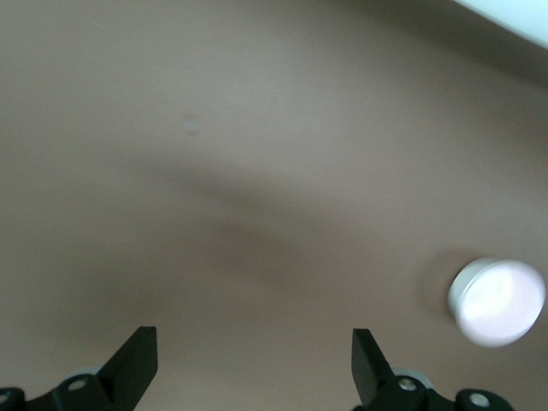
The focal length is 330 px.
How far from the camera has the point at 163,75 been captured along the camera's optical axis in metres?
0.424

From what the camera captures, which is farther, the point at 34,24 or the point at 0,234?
the point at 0,234

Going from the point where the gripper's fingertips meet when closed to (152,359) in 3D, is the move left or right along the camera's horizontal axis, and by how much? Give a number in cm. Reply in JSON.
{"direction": "left", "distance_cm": 4.5}

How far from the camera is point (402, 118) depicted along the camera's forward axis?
0.452 m

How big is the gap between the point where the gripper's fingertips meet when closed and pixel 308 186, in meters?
0.322

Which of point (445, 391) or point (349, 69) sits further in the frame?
point (445, 391)

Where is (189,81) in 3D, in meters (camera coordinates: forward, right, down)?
(0.427, -0.112, -0.165)

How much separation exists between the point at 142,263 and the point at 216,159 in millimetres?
186

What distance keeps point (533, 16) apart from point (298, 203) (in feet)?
1.234

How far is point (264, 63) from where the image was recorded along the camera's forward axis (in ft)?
1.396

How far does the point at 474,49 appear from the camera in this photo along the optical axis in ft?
1.426

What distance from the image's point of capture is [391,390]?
0.102 metres

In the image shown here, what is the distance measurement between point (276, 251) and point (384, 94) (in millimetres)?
263

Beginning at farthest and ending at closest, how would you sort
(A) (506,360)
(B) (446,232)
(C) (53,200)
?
1. (A) (506,360)
2. (B) (446,232)
3. (C) (53,200)

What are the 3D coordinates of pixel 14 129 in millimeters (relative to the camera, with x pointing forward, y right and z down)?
(428, -342, -104)

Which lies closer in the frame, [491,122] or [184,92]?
[184,92]

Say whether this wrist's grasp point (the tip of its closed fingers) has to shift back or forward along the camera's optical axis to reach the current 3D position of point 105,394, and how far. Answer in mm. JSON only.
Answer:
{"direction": "back", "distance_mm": 62}

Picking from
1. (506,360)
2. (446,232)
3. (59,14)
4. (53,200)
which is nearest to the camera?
(59,14)

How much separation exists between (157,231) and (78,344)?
0.733ft

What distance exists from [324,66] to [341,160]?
0.125 metres

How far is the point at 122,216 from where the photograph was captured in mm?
462

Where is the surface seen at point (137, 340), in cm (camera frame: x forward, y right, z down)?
(13.4, -5.7, 5.3)

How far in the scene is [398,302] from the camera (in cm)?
52.2

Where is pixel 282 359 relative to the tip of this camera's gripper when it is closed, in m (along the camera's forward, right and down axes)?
(0.364, 0.019, 0.177)

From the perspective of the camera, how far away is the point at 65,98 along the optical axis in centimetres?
42.3

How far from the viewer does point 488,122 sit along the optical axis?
0.460 m

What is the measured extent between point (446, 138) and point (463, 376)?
407mm
